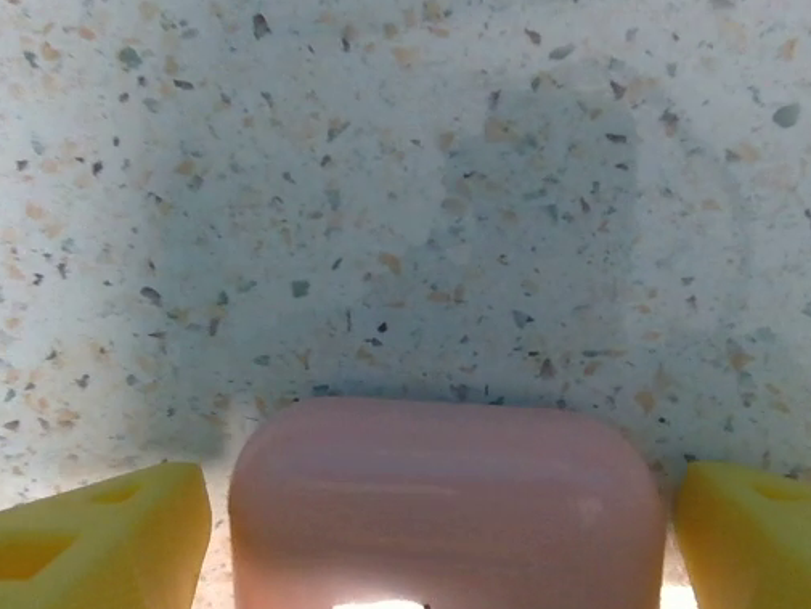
### What is the fingertip distance to the coral-pink case at [447, 495], in mm? Digits only.
14

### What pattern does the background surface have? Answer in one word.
Speckled

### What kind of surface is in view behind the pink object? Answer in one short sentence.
It is a pale, stone-like surface.

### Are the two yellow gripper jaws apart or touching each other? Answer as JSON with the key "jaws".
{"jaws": "apart"}

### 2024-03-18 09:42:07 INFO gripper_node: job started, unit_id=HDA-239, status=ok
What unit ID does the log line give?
HDA-239

